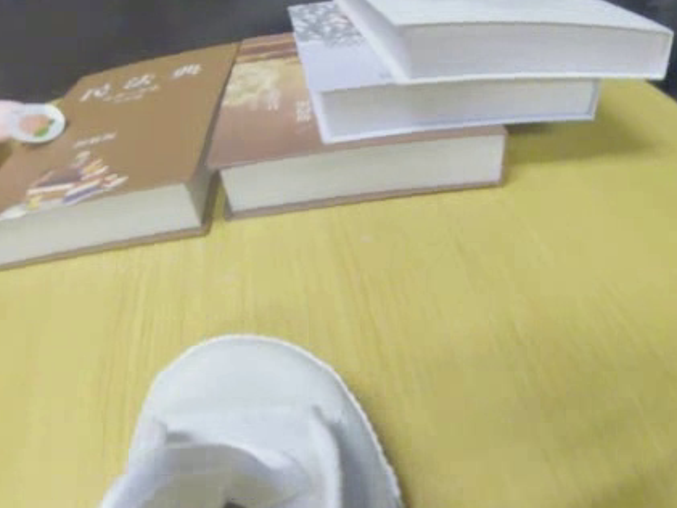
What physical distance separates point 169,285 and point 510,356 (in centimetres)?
17.6

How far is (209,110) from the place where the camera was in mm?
349

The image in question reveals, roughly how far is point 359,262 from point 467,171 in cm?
9.5

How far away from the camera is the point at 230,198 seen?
30.1cm

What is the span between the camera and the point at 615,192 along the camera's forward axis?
0.296 metres

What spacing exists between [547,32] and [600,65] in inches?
1.61

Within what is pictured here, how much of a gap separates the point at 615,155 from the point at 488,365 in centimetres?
22.6

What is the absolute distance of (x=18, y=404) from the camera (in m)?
0.216

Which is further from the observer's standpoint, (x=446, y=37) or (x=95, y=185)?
(x=95, y=185)

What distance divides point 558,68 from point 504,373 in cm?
19.5

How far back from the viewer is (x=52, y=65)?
0.624 m

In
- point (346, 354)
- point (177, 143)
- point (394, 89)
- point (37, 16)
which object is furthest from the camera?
point (37, 16)

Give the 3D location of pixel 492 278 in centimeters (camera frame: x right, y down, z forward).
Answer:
(7.5, 1.3, 24.9)

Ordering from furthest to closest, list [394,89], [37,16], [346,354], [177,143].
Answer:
[37,16], [177,143], [394,89], [346,354]

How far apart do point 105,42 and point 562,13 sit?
1.972 ft

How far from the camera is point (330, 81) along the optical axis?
0.278m

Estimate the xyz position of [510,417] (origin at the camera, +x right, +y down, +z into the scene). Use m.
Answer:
(0.067, 0.071, 0.187)

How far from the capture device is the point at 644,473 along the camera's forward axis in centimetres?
15.8

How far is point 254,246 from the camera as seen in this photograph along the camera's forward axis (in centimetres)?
28.8

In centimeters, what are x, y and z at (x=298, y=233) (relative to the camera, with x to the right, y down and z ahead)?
(-2.2, -1.3, 29.2)

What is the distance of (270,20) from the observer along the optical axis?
25.33 inches

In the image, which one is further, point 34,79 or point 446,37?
point 34,79

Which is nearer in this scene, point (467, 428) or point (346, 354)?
point (467, 428)
